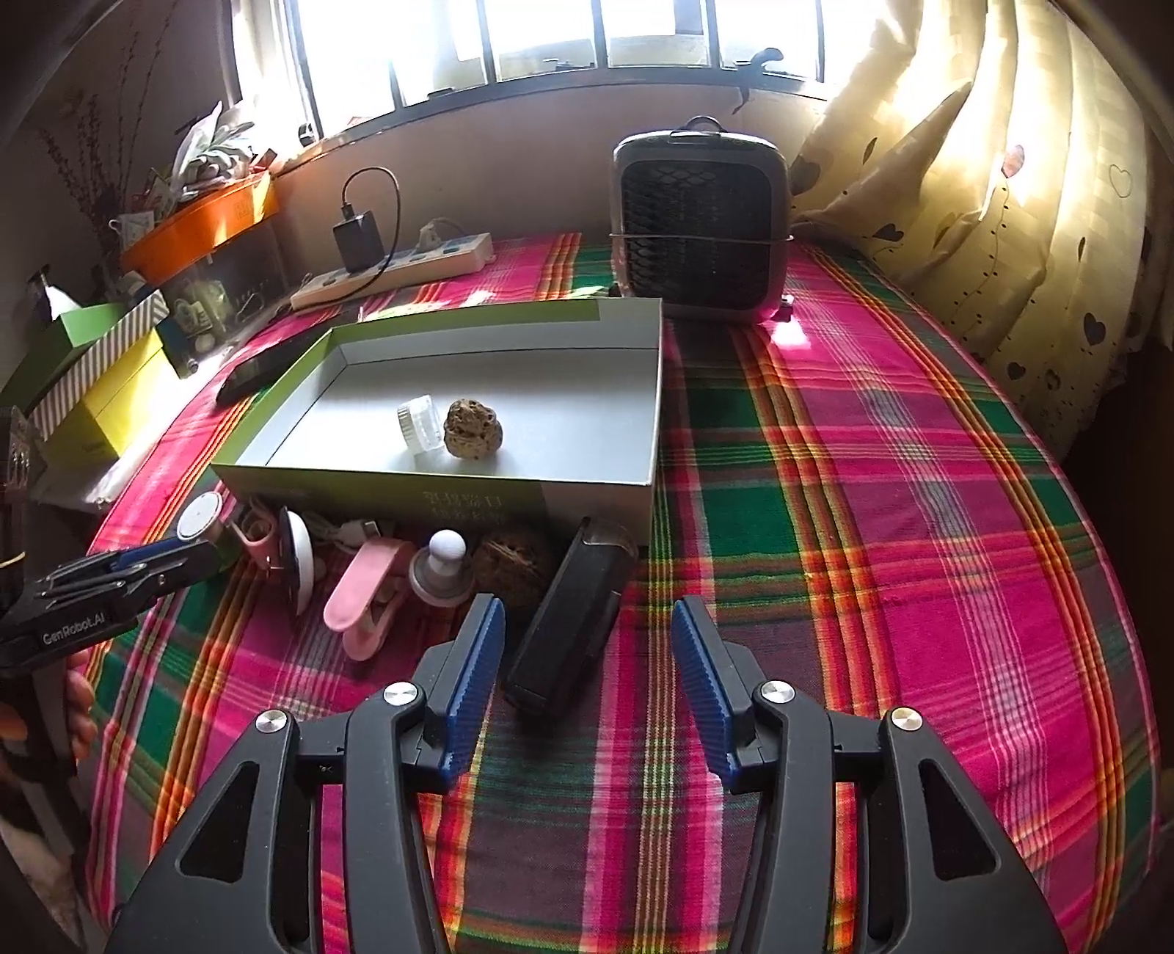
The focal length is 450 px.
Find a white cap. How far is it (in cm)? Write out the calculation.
Pixel: (417, 415)
Endpoints: (411, 400), (430, 450)
Apparent size = √((430 - 411)² + (450 - 400)²) = 53 px
True size ≈ 2.6 cm
Distance from the camera = focal length · true size / apparent size = 450 · 2.6 / 53 = 22.1 cm
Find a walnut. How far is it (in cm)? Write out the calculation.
Pixel: (470, 425)
Endpoints: (473, 400), (473, 459)
Apparent size = 459 - 400 = 59 px
True size ≈ 2.7 cm
Distance from the camera = focal length · true size / apparent size = 450 · 2.7 / 59 = 20.6 cm
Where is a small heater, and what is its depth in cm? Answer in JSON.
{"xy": [698, 200], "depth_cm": 22.6}
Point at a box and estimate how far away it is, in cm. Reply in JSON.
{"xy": [569, 376], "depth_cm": 25.5}
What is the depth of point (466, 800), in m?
0.115
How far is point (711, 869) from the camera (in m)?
0.093
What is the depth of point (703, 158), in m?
0.207
